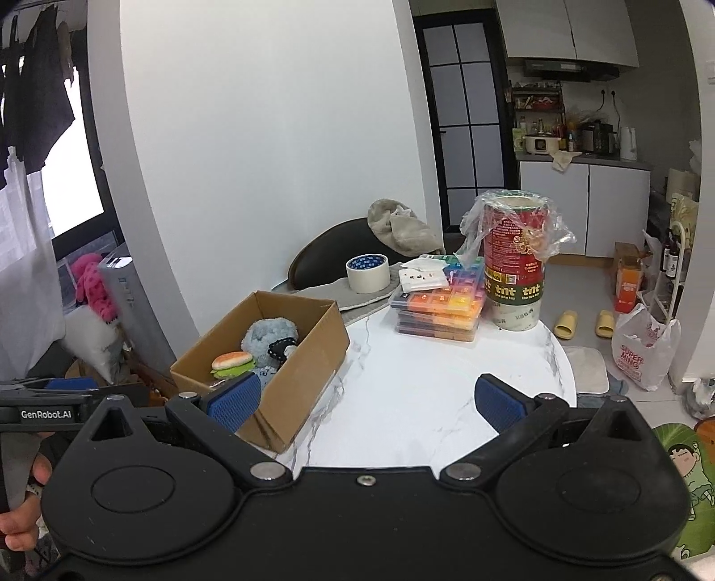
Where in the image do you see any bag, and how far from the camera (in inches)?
[644, 352], 38.4 inches
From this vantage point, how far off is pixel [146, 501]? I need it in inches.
1.5 inches
